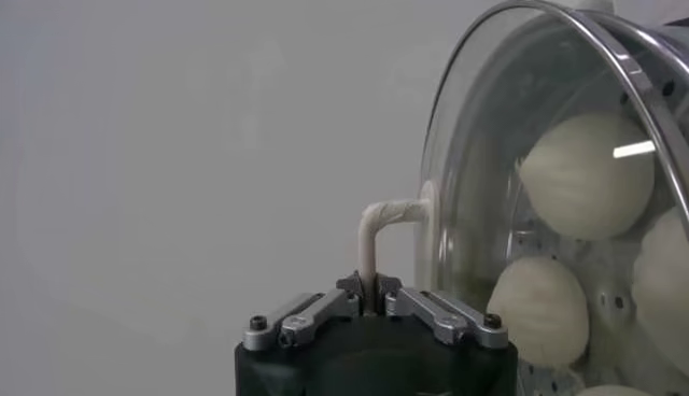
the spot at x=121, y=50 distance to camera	0.550 metres.
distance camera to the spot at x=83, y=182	0.497 metres.
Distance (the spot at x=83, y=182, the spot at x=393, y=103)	0.465 metres.
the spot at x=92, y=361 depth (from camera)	0.447 metres.
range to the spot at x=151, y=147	0.515 metres.
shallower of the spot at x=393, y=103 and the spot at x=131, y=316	The spot at x=131, y=316.
